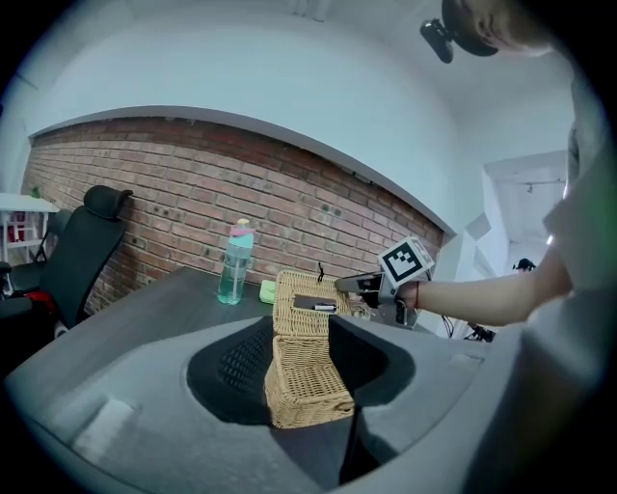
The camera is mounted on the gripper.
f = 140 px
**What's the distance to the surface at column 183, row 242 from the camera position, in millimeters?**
Roughly 548mm.

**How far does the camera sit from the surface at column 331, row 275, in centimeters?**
Roughly 75.3cm.

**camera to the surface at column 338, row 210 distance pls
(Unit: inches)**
Somewhere near 28.7in.

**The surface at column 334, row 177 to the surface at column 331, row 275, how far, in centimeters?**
It's about 51.6cm.

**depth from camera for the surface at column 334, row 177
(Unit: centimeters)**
70.5cm from the camera.

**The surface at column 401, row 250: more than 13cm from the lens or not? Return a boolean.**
True

